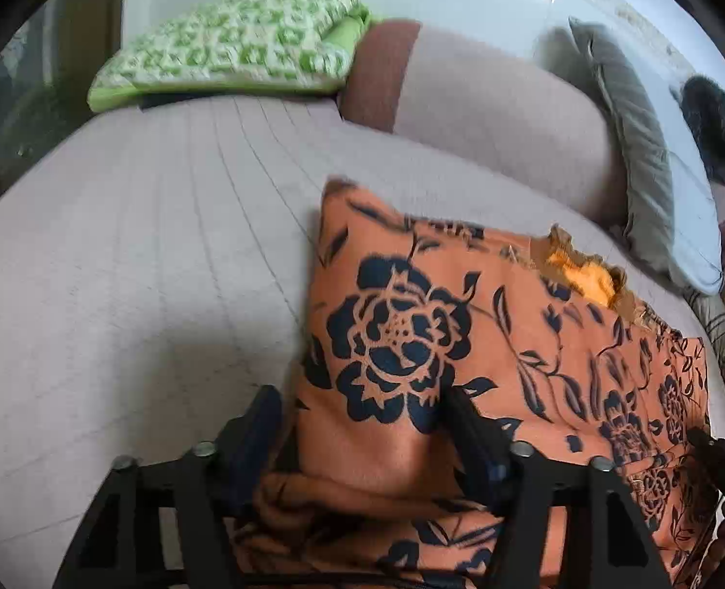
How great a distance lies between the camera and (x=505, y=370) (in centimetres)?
12.7

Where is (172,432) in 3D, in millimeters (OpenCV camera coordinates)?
(-86, 61, 103)

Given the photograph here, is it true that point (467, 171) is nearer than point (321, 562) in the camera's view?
No

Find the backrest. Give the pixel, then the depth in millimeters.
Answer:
(497, 121), 418 millimeters

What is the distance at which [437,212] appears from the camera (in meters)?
0.266

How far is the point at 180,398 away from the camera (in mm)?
114

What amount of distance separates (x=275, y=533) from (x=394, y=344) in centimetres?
8.9

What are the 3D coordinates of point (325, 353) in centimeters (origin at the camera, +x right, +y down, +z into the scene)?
(-1.5, 2.4, 11.8)

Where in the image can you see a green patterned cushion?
(235, 43)

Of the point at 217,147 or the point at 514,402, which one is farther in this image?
the point at 217,147

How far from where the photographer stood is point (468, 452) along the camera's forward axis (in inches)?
3.04

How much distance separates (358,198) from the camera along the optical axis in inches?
6.61

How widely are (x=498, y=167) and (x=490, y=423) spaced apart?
1.657 feet

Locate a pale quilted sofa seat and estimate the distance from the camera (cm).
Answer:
(157, 252), 16.8 cm

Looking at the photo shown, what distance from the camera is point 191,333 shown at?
0.452 ft

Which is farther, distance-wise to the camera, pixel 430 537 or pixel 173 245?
pixel 173 245

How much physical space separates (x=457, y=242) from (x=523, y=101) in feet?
1.496

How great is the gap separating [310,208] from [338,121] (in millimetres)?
263

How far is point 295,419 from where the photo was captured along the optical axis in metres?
0.108

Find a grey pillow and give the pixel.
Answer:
(648,174)

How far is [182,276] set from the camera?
6.28 inches
